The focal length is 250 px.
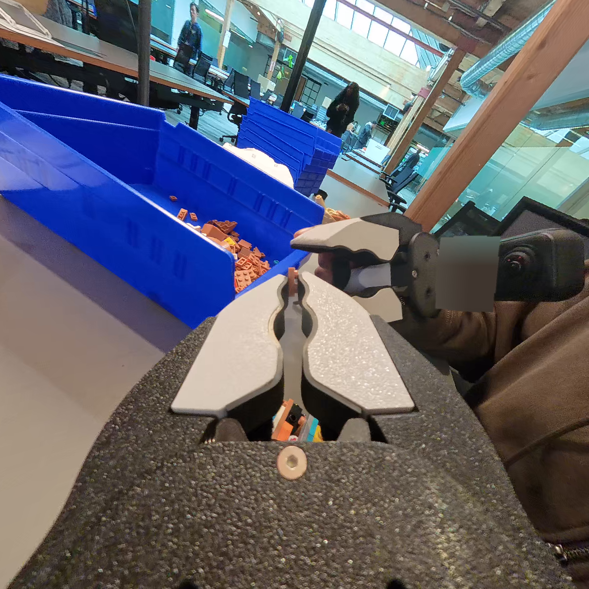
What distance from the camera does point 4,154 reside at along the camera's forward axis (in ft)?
0.68

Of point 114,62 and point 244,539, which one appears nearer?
point 244,539

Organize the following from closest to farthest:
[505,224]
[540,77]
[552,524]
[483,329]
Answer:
1. [552,524]
2. [483,329]
3. [505,224]
4. [540,77]

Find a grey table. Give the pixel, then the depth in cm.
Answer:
(63, 366), 16.4 cm

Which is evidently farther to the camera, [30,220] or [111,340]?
[30,220]

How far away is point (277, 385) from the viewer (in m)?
0.07

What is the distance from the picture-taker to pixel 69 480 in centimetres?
12.8

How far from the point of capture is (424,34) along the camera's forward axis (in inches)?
188.03

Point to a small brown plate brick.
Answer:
[292, 278]

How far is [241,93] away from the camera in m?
4.08

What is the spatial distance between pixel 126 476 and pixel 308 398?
0.151 feet

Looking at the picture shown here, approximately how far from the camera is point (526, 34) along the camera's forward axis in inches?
110.64

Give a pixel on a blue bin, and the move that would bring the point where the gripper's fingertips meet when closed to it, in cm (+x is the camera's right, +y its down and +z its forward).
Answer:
(133, 242), offset (-12.6, -3.2, 5.1)

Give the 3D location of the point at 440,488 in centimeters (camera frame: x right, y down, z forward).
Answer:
(2.7, 3.6, 4.6)

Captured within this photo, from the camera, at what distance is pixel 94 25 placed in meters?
2.87

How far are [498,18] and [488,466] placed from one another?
6.74 m

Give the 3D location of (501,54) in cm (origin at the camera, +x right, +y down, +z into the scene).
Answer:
(282.1, -327.7, 337.4)

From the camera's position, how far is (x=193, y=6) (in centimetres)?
441.0

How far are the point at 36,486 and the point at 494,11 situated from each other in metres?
6.35

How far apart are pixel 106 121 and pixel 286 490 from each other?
421 mm
